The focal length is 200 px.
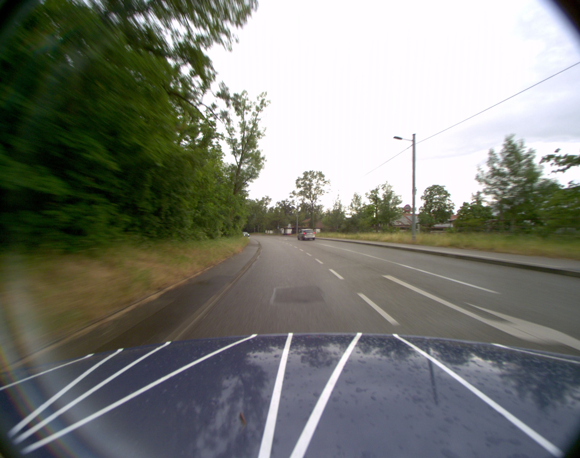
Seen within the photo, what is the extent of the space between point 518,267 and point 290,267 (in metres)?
8.02

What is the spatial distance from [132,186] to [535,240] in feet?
63.0

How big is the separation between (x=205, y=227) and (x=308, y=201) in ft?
138

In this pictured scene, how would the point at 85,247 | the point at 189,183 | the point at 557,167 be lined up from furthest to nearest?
the point at 557,167
the point at 189,183
the point at 85,247

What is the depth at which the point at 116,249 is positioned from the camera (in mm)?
5738

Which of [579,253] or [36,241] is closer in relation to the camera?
[36,241]

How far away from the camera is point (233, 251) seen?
12.0 m

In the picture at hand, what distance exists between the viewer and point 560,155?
30.8 meters

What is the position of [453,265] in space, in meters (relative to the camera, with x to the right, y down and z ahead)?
(6.47, 1.36, 8.14)

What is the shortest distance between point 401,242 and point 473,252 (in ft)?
23.7

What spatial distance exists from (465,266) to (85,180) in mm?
12206

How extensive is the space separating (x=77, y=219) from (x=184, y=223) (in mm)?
3775

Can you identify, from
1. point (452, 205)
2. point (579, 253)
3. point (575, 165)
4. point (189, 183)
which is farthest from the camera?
point (452, 205)

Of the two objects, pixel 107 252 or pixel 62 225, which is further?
pixel 107 252

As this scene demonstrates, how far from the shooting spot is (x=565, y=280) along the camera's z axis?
17.9 feet

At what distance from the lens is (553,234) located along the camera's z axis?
466 inches

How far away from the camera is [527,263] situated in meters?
7.74

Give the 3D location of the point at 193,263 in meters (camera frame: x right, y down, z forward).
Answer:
(-3.57, 1.17, 7.48)

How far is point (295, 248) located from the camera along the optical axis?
18.3m

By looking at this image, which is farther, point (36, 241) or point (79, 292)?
point (36, 241)

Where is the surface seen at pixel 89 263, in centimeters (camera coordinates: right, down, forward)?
(-487, 79, 492)

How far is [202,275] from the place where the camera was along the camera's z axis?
6.91 metres

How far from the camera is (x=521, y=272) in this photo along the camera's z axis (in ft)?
21.2
